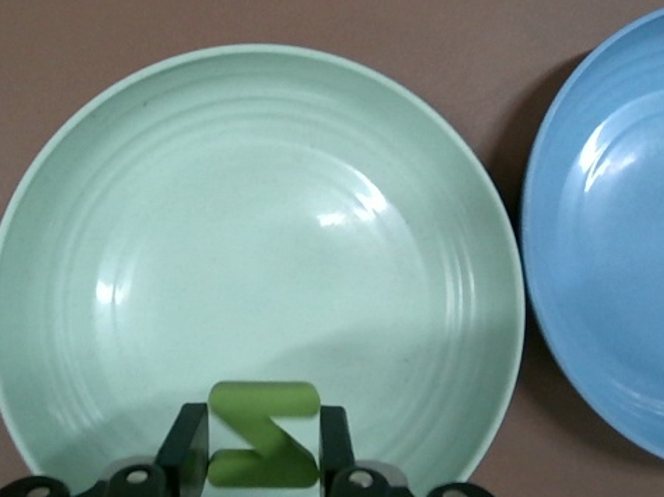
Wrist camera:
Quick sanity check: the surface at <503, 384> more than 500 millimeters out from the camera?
no
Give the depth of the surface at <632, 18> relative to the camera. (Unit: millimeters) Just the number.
256
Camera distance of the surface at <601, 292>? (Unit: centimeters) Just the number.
24.2
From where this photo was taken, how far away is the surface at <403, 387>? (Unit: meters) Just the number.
0.222
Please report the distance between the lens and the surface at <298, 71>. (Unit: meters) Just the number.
0.204
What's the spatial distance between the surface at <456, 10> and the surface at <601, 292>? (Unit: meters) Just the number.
0.139
